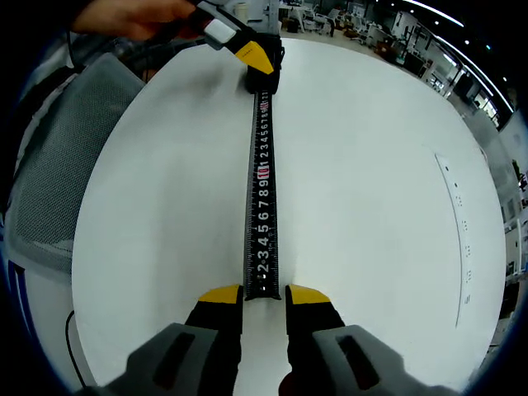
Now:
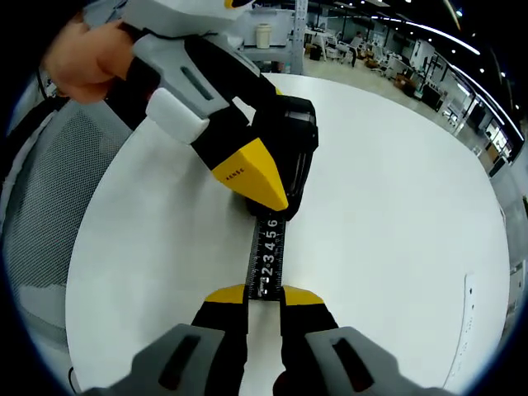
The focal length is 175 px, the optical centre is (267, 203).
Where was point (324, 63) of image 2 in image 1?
[302, 35]
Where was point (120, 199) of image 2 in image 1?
[148, 111]
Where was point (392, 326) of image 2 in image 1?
[370, 156]
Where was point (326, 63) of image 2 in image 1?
[304, 34]
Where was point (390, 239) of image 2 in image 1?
[349, 108]
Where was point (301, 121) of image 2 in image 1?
[275, 39]
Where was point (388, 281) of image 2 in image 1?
[353, 127]
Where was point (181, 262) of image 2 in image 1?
[205, 121]
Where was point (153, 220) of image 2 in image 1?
[180, 110]
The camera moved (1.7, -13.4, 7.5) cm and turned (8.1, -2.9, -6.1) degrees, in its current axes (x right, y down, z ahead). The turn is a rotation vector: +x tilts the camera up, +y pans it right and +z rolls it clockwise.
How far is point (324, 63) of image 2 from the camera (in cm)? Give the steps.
In image 1: (302, 35)
Lens distortion: too large to triangulate
Estimated depth: about 271.1 cm
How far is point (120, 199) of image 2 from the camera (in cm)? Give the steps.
In image 1: (148, 111)
Lens distortion: too large to triangulate
Estimated depth: about 16.3 cm
